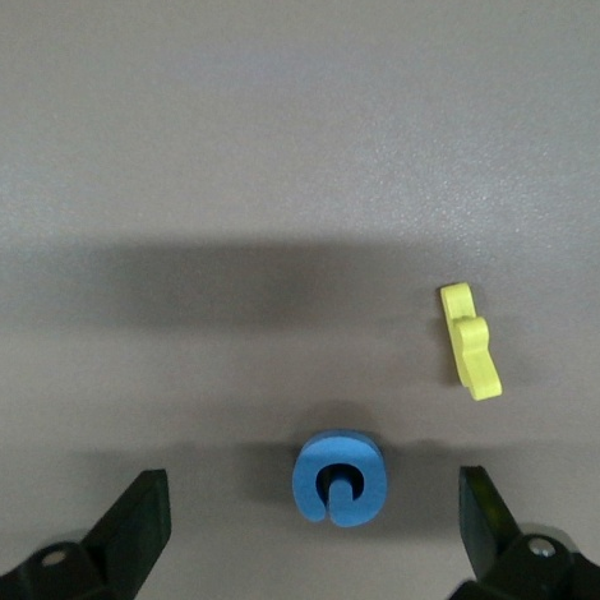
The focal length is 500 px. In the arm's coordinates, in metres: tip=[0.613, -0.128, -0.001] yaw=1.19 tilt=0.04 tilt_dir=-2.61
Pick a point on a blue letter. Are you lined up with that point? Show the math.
Blue letter: pixel (338, 479)
Where the gripper would land: (315, 475)
Gap right in the image ≈ 0.008 m
Gap up in the image ≈ 0.000 m
Image right, in the arm's axes = (cos(yaw), sin(yaw)) = (cos(1.19), sin(1.19)) = (0.372, 0.928)
Image up, in the arm's axes = (-sin(yaw), cos(yaw)) = (-0.928, 0.372)
Move = gap right × image right + gap up × image up = 0.008 × (0.372, 0.928) + 0.000 × (-0.928, 0.372) = (0.003, 0.007) m
Target = tip + move = (0.613, -0.128) + (0.003, 0.007) = (0.616, -0.121) m
Distance to move = √(0.003² + 0.007²) = 0.008 m
Lined up (within 0.02 m)? 0.008 < 0.02, so yes
